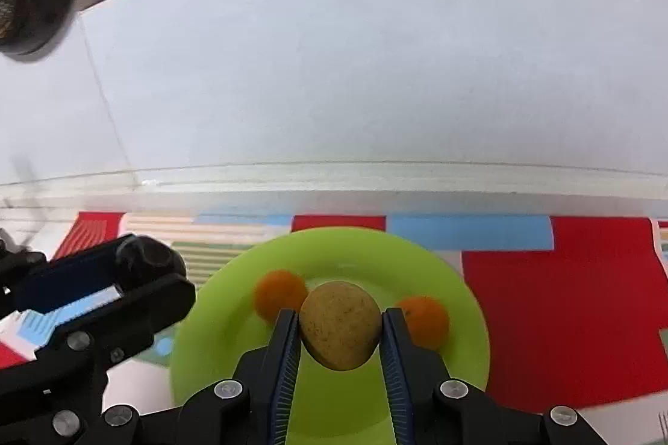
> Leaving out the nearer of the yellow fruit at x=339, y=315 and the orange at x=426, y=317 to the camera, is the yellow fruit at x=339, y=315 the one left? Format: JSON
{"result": "no"}
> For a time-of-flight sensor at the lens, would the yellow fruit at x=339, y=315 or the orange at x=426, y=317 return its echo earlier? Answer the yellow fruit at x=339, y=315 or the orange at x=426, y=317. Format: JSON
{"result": "the yellow fruit"}
